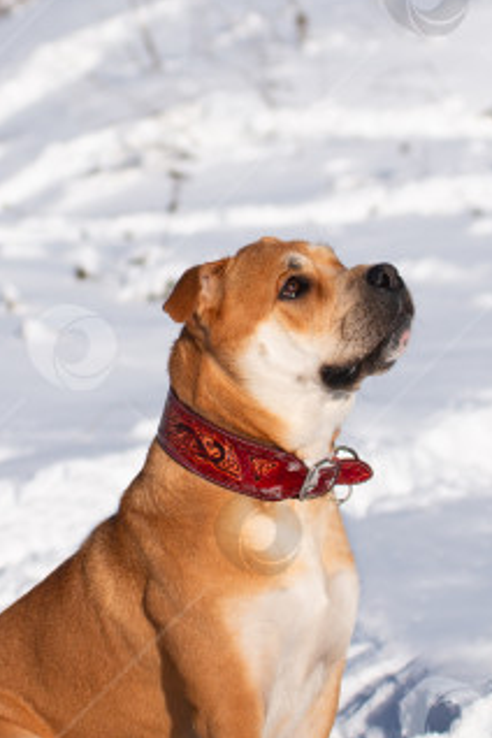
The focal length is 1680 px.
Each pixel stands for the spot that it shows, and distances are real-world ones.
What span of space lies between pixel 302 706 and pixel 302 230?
5.40m

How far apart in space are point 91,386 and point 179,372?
10.6 feet

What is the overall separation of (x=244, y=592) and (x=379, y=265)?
2.43ft

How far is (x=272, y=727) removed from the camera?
150 inches

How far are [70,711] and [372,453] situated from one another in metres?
2.32

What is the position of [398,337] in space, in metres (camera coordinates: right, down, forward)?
(0.32, -0.07, 3.55)

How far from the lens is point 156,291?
26.8 ft

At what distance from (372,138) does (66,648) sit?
6.95 m

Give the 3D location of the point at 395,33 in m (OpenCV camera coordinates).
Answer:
(1.03, -2.30, 11.43)

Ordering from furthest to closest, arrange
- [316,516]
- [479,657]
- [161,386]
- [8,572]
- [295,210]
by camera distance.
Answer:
[295,210], [161,386], [8,572], [479,657], [316,516]

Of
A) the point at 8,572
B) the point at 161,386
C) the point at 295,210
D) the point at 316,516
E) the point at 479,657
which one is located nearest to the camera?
the point at 316,516

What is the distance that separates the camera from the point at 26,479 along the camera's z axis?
230 inches

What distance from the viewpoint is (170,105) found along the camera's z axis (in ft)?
35.8

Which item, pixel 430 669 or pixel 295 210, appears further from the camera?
pixel 295 210

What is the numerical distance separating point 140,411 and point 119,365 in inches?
28.5

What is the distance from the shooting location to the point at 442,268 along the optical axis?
8.26 meters

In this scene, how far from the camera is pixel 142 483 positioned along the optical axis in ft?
12.5

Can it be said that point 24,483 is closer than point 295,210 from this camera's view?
Yes

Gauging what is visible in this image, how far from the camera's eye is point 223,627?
3554mm

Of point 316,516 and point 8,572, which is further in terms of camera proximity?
point 8,572

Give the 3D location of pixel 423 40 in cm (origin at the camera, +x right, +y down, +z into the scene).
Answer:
(121, -222, 1127)

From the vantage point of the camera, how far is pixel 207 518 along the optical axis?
3.62 meters

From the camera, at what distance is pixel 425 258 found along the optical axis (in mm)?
8370
